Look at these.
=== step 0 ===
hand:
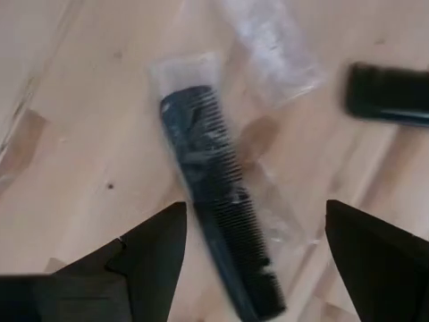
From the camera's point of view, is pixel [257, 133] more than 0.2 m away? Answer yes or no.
no
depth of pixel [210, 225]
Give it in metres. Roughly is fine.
0.15
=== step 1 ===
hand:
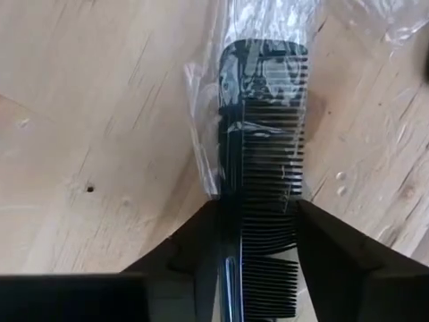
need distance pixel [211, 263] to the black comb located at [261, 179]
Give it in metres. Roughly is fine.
0.03
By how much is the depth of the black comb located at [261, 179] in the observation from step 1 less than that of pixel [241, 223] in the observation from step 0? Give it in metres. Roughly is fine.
0.06
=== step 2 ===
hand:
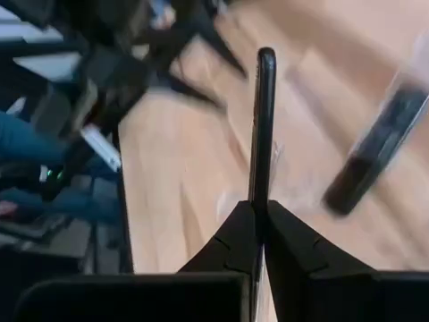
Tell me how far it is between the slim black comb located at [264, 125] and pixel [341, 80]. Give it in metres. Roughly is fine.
0.23
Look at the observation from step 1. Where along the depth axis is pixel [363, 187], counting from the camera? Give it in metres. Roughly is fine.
0.10
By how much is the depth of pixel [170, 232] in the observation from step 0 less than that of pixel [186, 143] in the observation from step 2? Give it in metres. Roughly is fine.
0.34
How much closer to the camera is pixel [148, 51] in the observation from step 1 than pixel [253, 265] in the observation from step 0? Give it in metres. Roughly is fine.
0.06
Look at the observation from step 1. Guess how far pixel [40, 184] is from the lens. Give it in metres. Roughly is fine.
0.11
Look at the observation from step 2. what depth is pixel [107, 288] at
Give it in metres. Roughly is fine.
0.04
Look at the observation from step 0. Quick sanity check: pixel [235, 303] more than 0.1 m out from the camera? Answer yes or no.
yes
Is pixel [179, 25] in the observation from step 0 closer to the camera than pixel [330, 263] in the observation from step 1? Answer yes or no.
no
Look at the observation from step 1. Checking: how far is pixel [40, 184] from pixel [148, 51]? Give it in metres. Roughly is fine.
0.06
